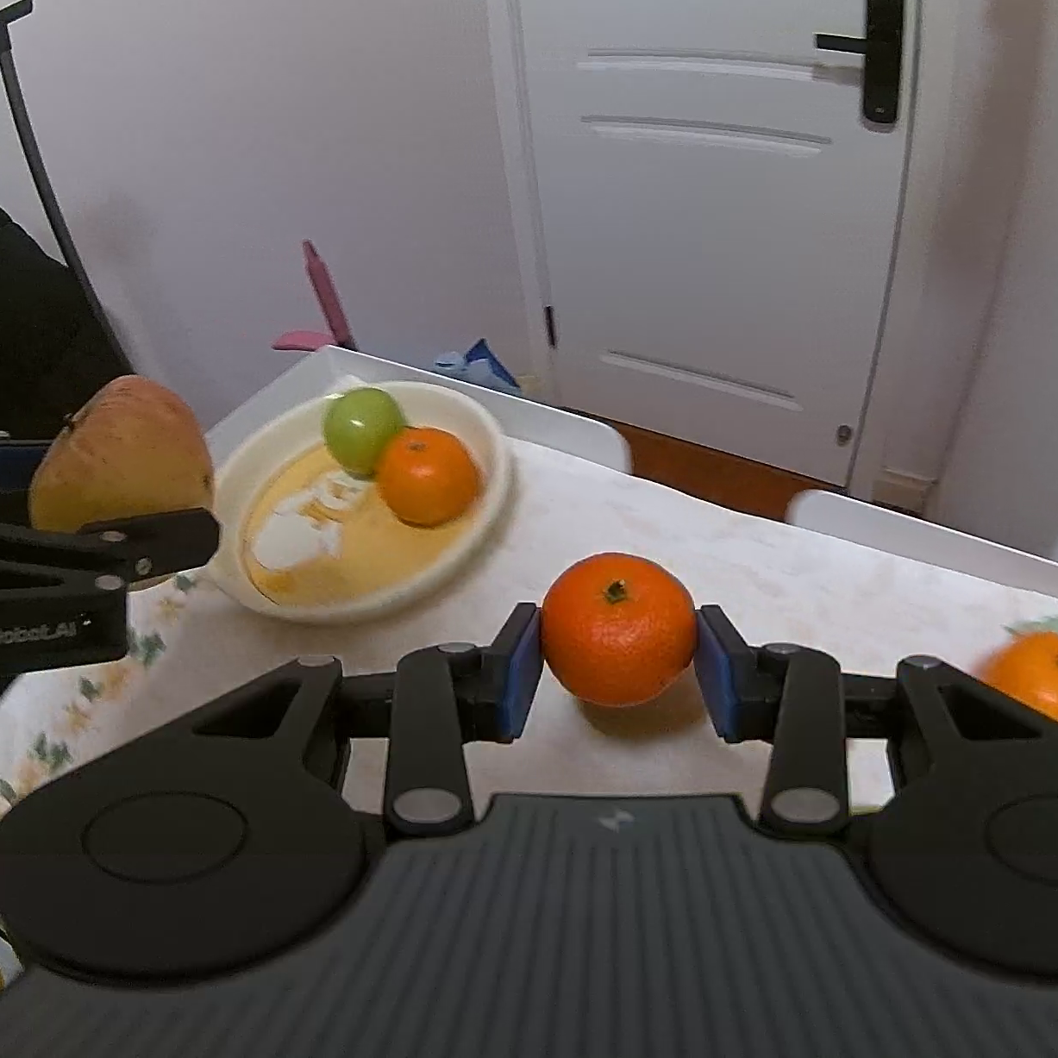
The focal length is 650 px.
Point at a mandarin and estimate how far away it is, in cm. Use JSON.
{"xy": [616, 627], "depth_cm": 12.5}
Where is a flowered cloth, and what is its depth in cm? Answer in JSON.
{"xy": [778, 575], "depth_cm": 33.3}
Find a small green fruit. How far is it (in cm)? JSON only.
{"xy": [362, 428], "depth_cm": 37.4}
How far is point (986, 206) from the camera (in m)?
0.878
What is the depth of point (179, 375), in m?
0.767
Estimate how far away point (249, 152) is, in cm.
74.7
